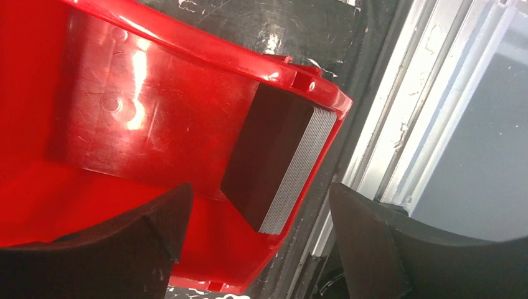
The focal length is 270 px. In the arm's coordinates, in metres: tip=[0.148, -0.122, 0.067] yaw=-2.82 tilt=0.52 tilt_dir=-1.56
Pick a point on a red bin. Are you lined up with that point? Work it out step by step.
Red bin: pixel (129, 88)
Spot straight below the gripper: (242, 156)
Gap right in the picture ≈ -0.069 m
Gap up in the picture ≈ 0.045 m
Picture right, in the arm's axes = (cos(yaw), sin(yaw)) = (cos(-2.82), sin(-2.82)) = (-0.949, -0.316)
Picture up, in the arm's axes = (-sin(yaw), cos(yaw)) = (0.316, -0.949)
Move = gap right × picture right + gap up × picture up = -0.069 × (-0.949, -0.316) + 0.045 × (0.316, -0.949) = (0.080, -0.021) m
New position = tip + move = (0.148, -0.122) + (0.080, -0.021) = (0.228, -0.143) m
Length of the move = √(0.080² + (-0.021)²) = 0.083 m
Lined up (within 0.02 m)? 0.083 ≥ 0.02, so no
